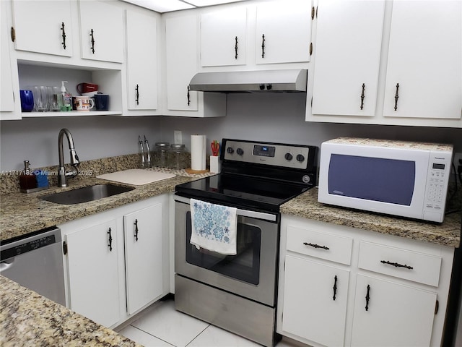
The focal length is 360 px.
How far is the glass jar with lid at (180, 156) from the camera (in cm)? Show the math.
Opposite edges: (179, 143), (179, 169)
Physical span ~ 21.9 cm
Apparent span = 169 - 143 = 26 px
Distance from the camera = focal length * physical span / apparent span = 360 * 21.9 / 26 = 303.2 cm
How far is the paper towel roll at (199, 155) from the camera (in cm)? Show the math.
Opposite edges: (198, 134), (198, 171)
Physical span ~ 28.5 cm
Apparent span = 171 - 134 = 37 px
Distance from the camera = focal length * physical span / apparent span = 360 * 28.5 / 37 = 277.3 cm
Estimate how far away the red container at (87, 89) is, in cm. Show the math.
Opposite edges: (76, 89), (98, 86)
Physical span ~ 15.5 cm
Apparent span = sqrt((98 - 76)**2 + (89 - 86)**2) = 22 px
Distance from the camera = focal length * physical span / apparent span = 360 * 15.5 / 22 = 253.6 cm
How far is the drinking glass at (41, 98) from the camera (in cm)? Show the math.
Opposite edges: (39, 85), (41, 111)
Physical span ~ 15.7 cm
Apparent span = sqrt((41 - 39)**2 + (111 - 85)**2) = 26 px
Distance from the camera = focal length * physical span / apparent span = 360 * 15.7 / 26 = 217.4 cm
